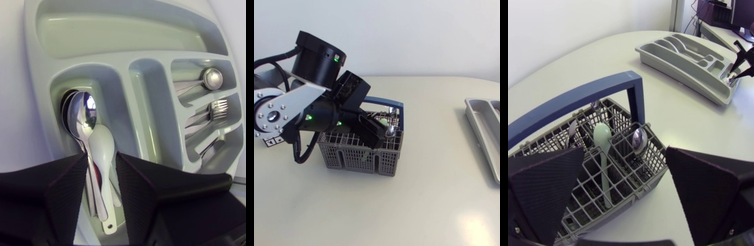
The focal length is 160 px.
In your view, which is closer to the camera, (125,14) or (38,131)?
(38,131)

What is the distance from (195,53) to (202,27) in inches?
6.05

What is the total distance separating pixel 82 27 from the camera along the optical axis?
14.4 cm

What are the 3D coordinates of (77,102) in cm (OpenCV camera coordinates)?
(-3.6, -1.6, 11.8)

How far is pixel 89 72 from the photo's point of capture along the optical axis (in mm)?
123

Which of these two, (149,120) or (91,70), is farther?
(149,120)

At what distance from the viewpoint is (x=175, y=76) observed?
0.704 ft

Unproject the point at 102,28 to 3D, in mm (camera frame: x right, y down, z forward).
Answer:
(-22, -109, 156)

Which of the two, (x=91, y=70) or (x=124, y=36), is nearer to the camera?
(x=91, y=70)

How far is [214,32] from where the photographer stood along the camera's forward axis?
0.25 metres

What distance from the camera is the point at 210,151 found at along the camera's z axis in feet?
0.87

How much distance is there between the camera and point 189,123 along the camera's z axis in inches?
8.92

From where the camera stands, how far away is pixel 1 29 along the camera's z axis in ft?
0.32

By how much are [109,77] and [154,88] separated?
0.05 metres

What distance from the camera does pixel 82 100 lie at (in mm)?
119

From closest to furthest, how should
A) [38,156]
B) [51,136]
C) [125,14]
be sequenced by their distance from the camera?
1. [51,136]
2. [38,156]
3. [125,14]

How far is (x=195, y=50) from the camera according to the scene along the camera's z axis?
0.859ft

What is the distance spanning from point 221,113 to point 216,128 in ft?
0.19

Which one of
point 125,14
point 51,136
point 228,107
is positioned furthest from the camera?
point 228,107

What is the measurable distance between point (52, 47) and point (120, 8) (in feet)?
0.32

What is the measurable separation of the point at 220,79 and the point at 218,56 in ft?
0.23

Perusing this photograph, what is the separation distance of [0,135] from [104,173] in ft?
0.34

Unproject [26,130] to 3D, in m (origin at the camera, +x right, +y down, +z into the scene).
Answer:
(-0.084, 0.008, 0.117)
